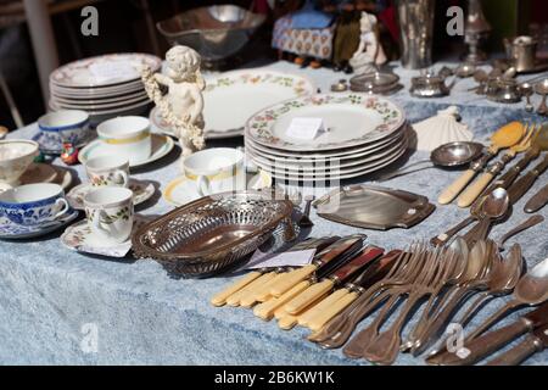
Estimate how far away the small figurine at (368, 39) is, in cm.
153.3
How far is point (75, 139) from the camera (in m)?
1.302
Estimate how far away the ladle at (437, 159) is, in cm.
111.8
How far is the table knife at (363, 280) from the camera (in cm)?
77.2
